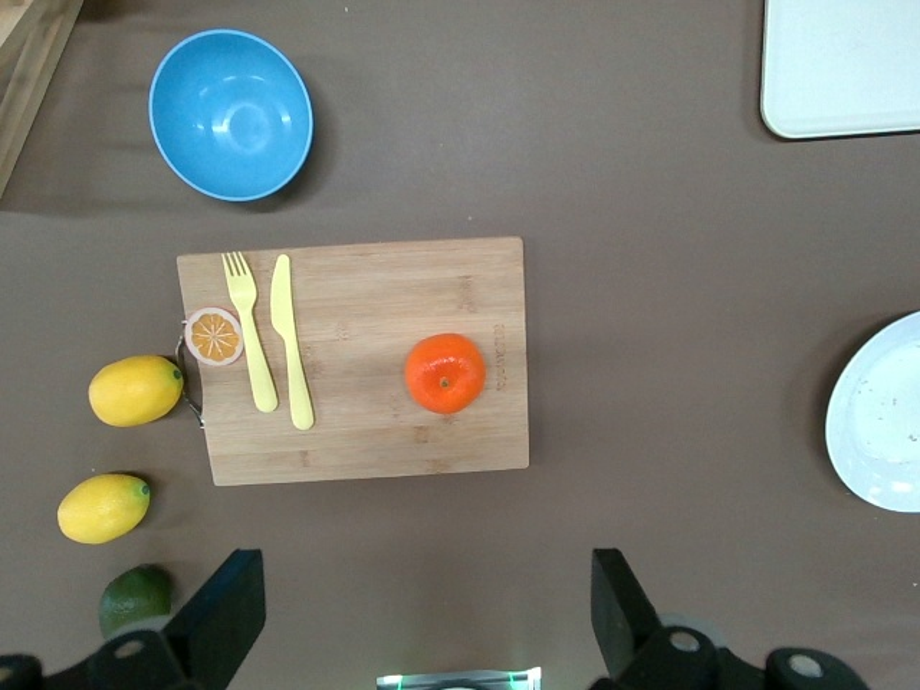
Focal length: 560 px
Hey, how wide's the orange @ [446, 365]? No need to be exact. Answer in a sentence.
That'd be about 72 millimetres.

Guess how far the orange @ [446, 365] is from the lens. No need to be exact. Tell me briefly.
Roughly 498 millimetres.

